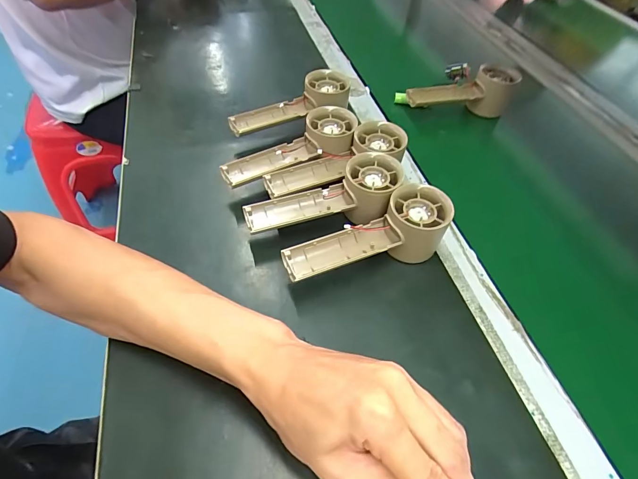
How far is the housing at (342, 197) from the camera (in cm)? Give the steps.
Endpoints: (250, 233), (401, 165)
True size ≈ 16.5 cm
Size in the image = √((401 - 250)² + (233 - 165)²) = 166 px
Focal length ≈ 360 px
Distance from the camera = focal length · true size / size in the image = 360 · 16.5 / 166 = 35.8 cm
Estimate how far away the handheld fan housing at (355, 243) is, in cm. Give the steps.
Endpoints: (291, 281), (448, 197)
True size ≈ 16.5 cm
Size in the image = √((448 - 291)² + (281 - 197)²) = 178 px
Distance from the camera = focal length · true size / size in the image = 360 · 16.5 / 178 = 33.4 cm
